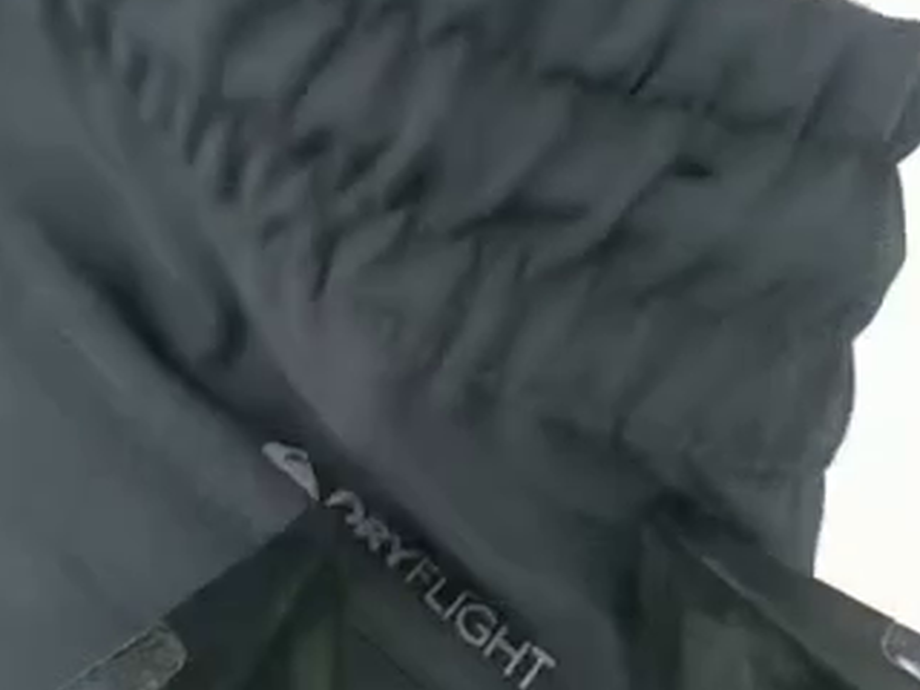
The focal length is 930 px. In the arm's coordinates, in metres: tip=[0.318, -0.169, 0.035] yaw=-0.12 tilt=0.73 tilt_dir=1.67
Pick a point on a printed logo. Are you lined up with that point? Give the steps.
Printed logo: pixel (452, 602)
Where the gripper would land if lowered vertically: (497, 561)
Error right in the image ≈ -0.007 m
Error up in the image ≈ -0.004 m
Image right, in the arm's axes = (cos(yaw), sin(yaw)) = (cos(-0.12), sin(-0.12)) = (0.993, -0.120)
Image up, in the arm's axes = (-sin(yaw), cos(yaw)) = (0.120, 0.993)
Move = error right × image right + error up × image up = -0.007 × (0.993, -0.120) + (-0.004) × (0.120, 0.993) = (-0.007, -0.003) m
Goal = tip + move = (0.318, -0.169) + (-0.007, -0.003) = (0.311, -0.172) m
Distance to move = √((-0.007)² + (-0.003)²) = 0.008 m
Lined up (within 0.02 m)? 0.008 < 0.02, so yes
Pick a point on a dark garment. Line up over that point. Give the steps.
Dark garment: pixel (96, 211)
Where the gripper would land if lowered vertically: (497, 561)
Error right in the image ≈ -0.060 m
Error up in the image ≈ 0.057 m
Image right, in the arm's axes = (cos(yaw), sin(yaw)) = (cos(-0.12), sin(-0.12)) = (0.993, -0.120)
Image up, in the arm's axes = (-sin(yaw), cos(yaw)) = (0.120, 0.993)
Move = error right × image right + error up × image up = -0.060 × (0.993, -0.120) + 0.057 × (0.120, 0.993) = (-0.053, 0.064) m
Goal = tip + move = (0.318, -0.169) + (-0.053, 0.064) = (0.265, -0.105) m
Distance to move = √((-0.053)² + 0.064²) = 0.083 m
Lined up to begin with (within 0.02 m)? 0.083 ≥ 0.02, so no
